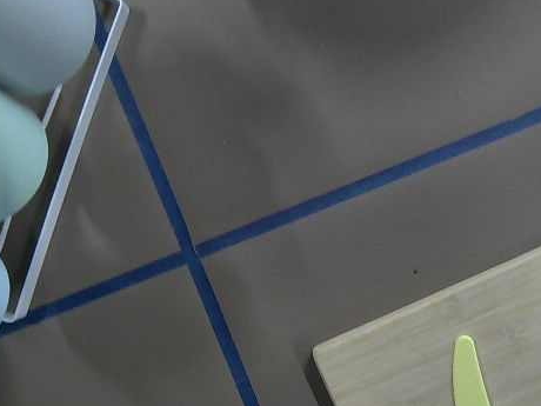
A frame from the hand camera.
Camera-to-spot at (73, 375) range, in cm? Just the number.
37.3
what depth is the spot at (354, 278) at
[cm] Just the number.
36.4
Between the spot at (295, 72) and the spot at (452, 293), what's the distance, in cm? Just the number.
17.9
How far from the camera would you say the spot at (177, 33) is, in cm? Just the number.
37.8
depth of the spot at (295, 72)
[cm] Just the number.
37.2
